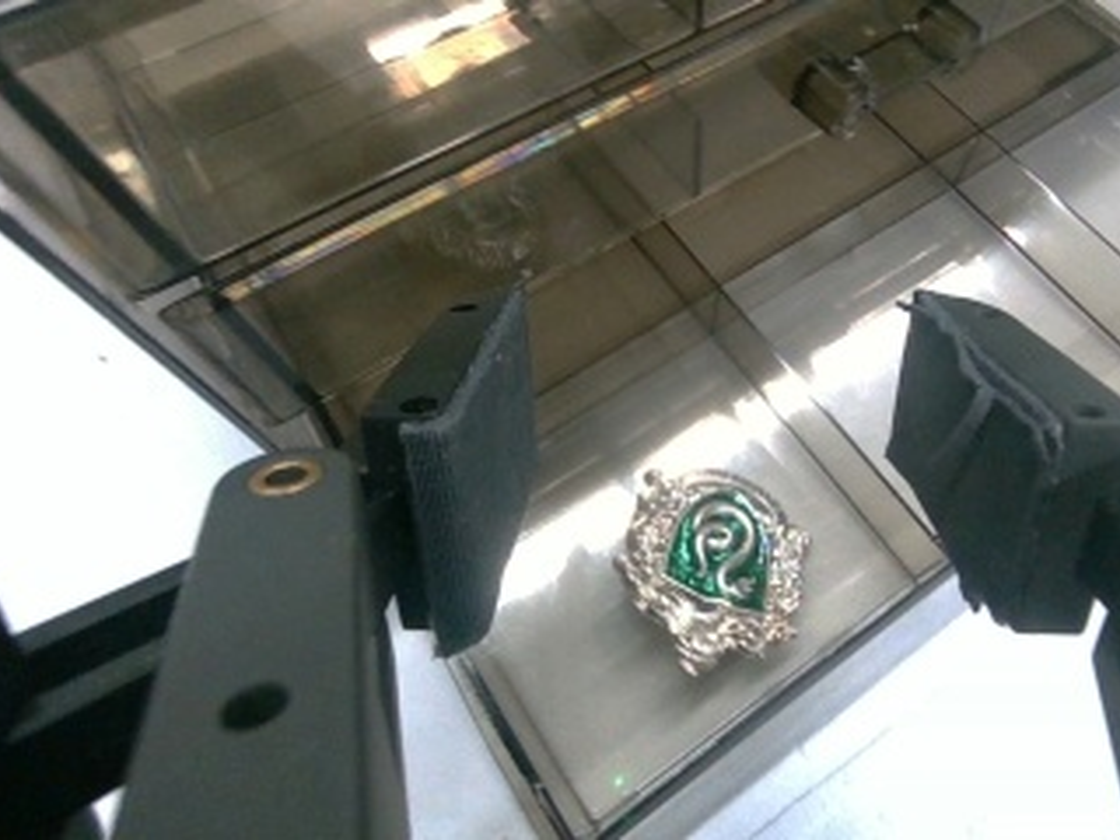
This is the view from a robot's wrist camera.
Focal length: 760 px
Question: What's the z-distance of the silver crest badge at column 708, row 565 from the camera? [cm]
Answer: 14.1 cm

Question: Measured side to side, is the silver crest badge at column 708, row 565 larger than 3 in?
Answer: no

